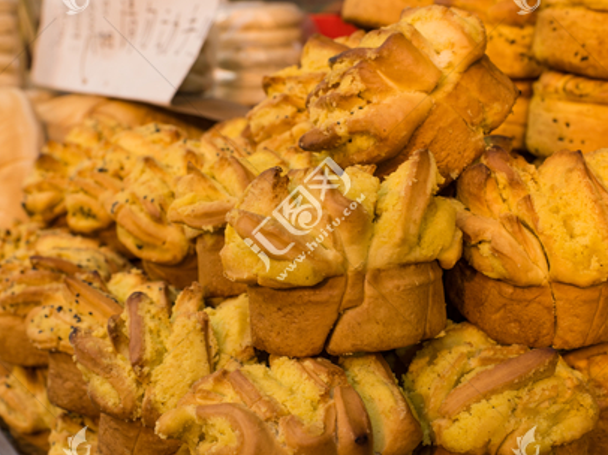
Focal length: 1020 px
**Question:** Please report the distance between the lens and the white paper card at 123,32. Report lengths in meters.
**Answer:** 0.944

